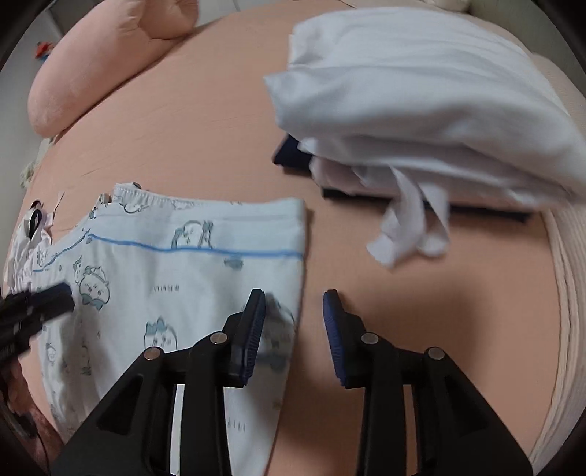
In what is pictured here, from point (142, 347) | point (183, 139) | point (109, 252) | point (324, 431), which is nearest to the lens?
point (324, 431)

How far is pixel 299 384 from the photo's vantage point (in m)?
0.091

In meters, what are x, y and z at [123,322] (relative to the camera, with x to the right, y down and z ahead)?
(-0.116, 0.053, 0.116)

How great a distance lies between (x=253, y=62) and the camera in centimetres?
20.9

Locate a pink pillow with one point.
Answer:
(91, 65)

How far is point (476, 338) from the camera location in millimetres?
80

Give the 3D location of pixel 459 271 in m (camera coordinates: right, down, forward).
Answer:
(0.085, 0.013, 0.094)

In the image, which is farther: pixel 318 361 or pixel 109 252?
pixel 109 252

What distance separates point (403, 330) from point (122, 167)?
282 mm

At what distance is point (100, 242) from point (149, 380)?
0.151 meters

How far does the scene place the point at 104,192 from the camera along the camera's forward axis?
17.5cm

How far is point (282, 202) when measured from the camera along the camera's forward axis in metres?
0.123

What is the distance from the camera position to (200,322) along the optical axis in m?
0.107

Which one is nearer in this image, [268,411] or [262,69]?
[268,411]

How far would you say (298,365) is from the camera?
9.4 centimetres

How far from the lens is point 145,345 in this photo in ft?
0.355

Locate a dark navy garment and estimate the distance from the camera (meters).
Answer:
(293, 153), 0.125 meters

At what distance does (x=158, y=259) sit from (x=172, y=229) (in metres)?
0.022

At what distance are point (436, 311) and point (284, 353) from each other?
0.076 metres
